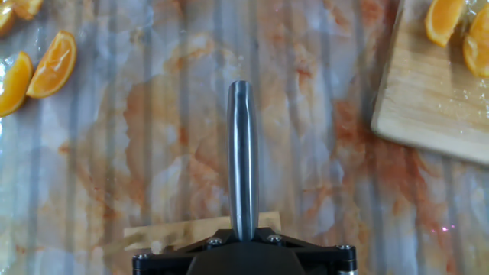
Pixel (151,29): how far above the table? About 0.0 in.
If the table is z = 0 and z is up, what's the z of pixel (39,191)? About 0.0 in.
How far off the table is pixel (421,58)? About 0.7 in.
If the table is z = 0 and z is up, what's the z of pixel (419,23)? About 0.7 in.
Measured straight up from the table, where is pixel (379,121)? About 0.7 in.
